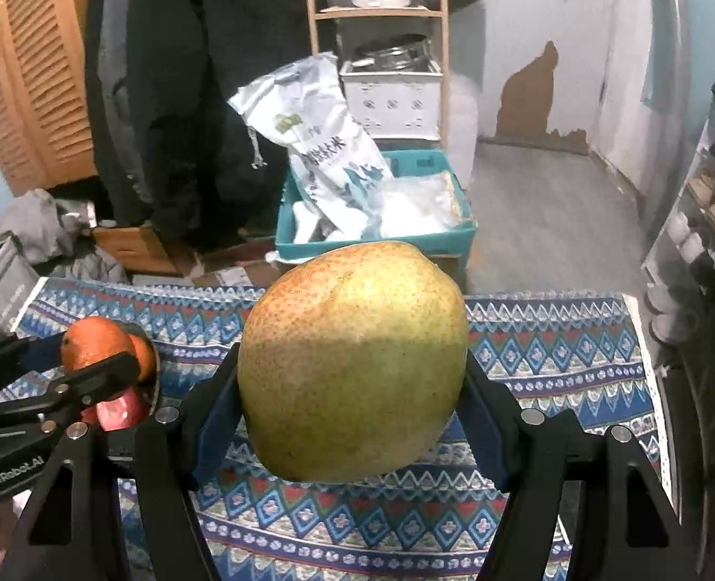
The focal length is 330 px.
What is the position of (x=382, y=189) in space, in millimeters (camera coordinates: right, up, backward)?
(45, 179, -569)

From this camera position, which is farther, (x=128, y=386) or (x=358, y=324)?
(x=128, y=386)

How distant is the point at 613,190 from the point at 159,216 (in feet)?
5.88

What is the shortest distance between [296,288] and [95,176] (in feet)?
3.24

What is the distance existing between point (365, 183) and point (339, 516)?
544mm

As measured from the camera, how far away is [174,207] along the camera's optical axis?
1.965ft

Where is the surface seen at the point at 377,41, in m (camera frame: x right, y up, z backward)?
(0.059, 0.664, -0.712)

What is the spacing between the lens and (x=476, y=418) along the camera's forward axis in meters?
0.08

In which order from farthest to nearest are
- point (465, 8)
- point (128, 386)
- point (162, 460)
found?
point (465, 8)
point (128, 386)
point (162, 460)

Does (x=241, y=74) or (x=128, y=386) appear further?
(x=241, y=74)

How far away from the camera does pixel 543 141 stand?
4.646ft

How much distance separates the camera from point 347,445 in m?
0.08

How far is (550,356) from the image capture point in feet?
1.22

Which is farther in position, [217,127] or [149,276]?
[149,276]

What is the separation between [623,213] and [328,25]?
1377 mm

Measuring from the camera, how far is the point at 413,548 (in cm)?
25.1

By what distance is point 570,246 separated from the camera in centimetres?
99.8

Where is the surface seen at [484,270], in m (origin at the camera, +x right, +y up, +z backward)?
(0.386, 0.058, -0.959)

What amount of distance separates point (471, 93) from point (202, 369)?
1.07 metres

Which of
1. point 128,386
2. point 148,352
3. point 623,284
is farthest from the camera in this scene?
point 623,284

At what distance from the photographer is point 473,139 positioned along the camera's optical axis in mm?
1035

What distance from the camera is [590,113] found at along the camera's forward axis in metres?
1.23

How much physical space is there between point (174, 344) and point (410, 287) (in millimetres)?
444
